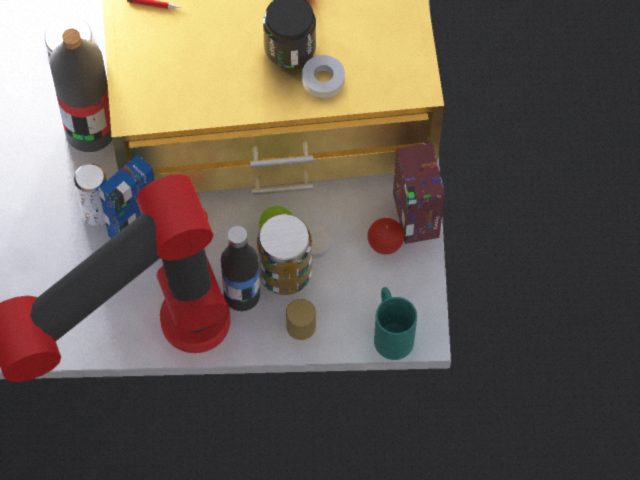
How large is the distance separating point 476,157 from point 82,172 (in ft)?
4.663

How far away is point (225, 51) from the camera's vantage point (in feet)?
11.060

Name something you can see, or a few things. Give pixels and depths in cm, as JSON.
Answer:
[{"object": "can", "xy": [90, 193], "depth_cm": 336.2}, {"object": "jar", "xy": [289, 32], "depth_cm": 327.4}]

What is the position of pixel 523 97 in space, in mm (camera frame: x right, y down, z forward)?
(458, -321, 4650)

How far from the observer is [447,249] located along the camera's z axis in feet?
14.721

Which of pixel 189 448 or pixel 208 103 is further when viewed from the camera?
pixel 189 448

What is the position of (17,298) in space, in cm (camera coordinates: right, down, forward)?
(-43.8, 8.5, 298.9)

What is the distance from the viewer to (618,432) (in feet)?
14.130

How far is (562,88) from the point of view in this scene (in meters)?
4.660

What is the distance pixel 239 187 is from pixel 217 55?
24.4cm

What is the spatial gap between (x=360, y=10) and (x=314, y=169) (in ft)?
0.905

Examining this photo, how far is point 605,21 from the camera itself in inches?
186.46

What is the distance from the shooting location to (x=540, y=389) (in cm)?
434.8

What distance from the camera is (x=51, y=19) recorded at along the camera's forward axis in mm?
3651

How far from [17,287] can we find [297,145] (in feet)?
1.718

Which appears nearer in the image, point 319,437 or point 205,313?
point 205,313

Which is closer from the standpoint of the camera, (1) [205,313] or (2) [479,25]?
(1) [205,313]

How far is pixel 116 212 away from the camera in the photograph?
333.0cm
